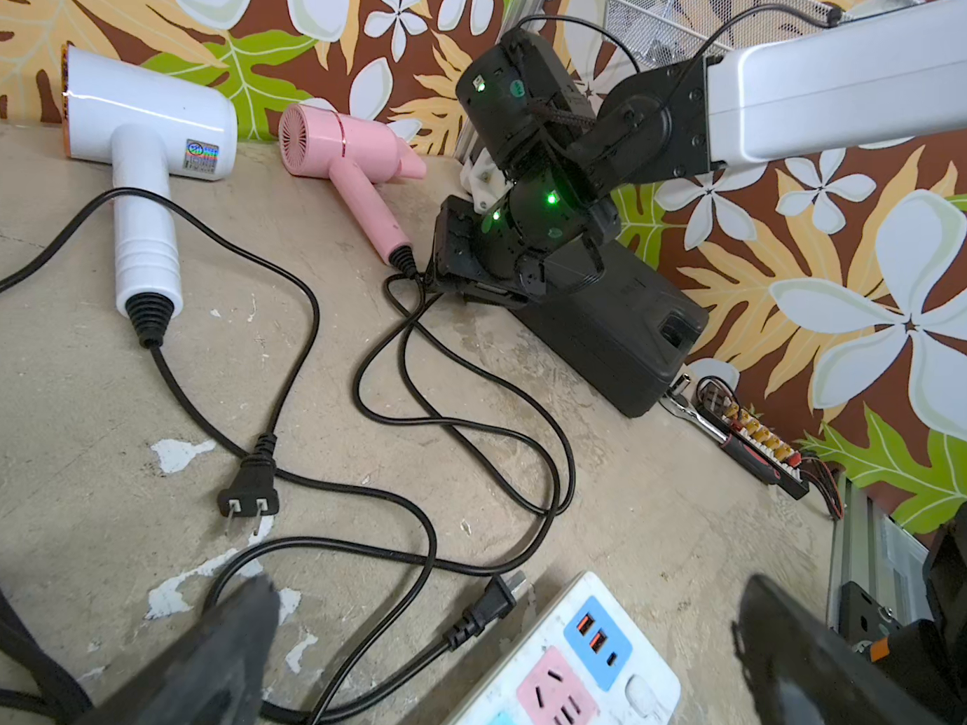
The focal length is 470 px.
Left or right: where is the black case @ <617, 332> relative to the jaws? From what I can see, right.
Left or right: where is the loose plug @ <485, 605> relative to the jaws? From what I can see, left.
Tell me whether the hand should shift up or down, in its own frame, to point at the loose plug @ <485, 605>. Shift down.
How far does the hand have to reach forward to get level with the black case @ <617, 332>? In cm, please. 35.3 cm forward.
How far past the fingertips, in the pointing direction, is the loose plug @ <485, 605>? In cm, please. 10.3 cm along the approach axis.
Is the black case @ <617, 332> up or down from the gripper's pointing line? The gripper should go down.
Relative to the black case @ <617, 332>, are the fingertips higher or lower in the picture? The fingertips are lower in the picture.
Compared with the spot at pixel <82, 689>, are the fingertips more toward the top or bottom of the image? The fingertips are closer to the top edge than the spot at pixel <82, 689>.
